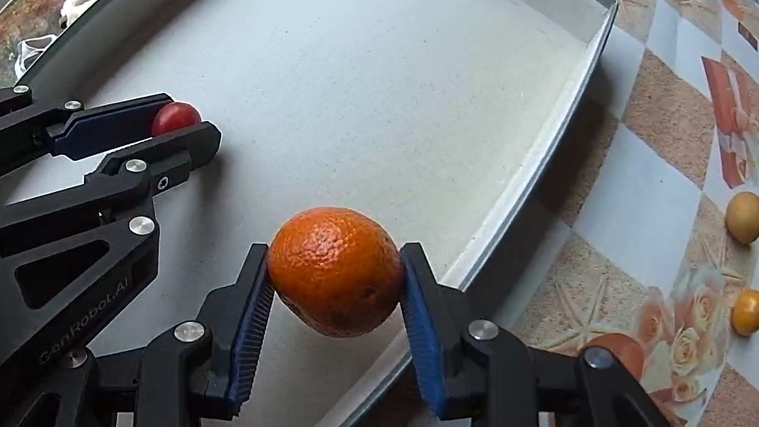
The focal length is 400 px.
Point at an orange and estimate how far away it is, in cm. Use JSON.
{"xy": [335, 272], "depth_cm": 9.5}
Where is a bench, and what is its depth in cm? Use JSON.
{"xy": [657, 114], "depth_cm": 15.9}
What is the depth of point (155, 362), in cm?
6.4
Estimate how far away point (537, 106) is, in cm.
16.4
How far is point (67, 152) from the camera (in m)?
0.12
